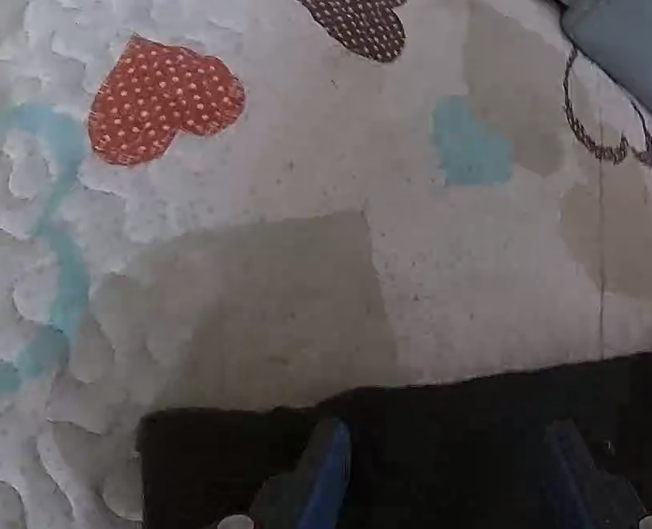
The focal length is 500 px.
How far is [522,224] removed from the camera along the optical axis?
225 millimetres

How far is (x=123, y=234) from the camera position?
0.15 metres

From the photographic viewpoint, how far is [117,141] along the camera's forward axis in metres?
0.16

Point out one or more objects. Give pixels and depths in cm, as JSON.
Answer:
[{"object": "heart-patterned quilt", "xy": [289, 243], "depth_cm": 17.3}]

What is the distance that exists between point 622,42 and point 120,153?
354 millimetres

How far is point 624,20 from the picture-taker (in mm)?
294

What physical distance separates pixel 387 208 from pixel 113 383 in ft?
0.40

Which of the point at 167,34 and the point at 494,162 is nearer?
the point at 167,34

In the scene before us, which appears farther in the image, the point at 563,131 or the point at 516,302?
the point at 563,131

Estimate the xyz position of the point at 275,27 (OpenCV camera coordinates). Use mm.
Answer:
(-28, -106, 207)

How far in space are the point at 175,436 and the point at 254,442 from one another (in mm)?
23

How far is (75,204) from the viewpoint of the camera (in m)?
0.14

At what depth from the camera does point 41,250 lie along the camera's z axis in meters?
0.14

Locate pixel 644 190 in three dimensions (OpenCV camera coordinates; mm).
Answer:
(212, -55, 283)

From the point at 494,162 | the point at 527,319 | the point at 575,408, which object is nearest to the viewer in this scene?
the point at 575,408

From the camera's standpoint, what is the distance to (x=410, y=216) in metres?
0.20

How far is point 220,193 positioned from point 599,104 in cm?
27.7

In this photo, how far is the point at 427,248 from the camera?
19.7cm
